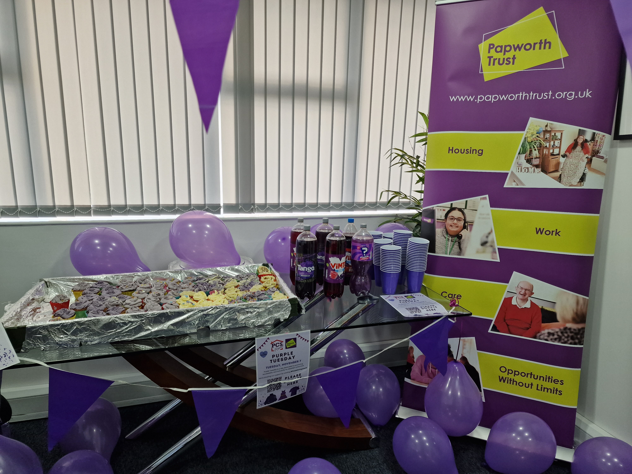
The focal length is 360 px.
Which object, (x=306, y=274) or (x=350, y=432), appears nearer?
(x=306, y=274)

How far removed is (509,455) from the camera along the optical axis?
1533 mm

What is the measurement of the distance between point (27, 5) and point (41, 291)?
1322 millimetres

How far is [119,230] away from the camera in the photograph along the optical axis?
1.92 m

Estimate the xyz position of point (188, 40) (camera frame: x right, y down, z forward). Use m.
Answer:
(-0.42, -0.65, 1.20)

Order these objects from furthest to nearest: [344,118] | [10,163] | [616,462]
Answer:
[344,118] > [10,163] > [616,462]

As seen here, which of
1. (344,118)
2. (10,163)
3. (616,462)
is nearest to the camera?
(616,462)

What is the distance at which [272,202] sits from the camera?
2.20m

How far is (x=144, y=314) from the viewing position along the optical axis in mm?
1116

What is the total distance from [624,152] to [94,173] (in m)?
2.49

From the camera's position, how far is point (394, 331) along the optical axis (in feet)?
8.32

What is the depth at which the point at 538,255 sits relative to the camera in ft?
5.35

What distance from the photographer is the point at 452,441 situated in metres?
1.83

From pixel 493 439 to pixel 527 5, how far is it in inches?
72.6

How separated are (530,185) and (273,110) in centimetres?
137

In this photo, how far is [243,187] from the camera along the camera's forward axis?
6.91 feet

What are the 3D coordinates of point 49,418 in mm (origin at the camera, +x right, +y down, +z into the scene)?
(-782, 532, 1067)

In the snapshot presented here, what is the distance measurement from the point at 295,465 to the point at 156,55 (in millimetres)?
1990

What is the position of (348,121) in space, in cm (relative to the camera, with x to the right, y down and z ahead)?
(20, -71, 224)

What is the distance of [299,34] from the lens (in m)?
2.04

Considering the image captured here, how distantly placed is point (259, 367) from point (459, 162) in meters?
1.25

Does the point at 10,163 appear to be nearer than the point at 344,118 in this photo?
Yes

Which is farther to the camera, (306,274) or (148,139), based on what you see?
(148,139)
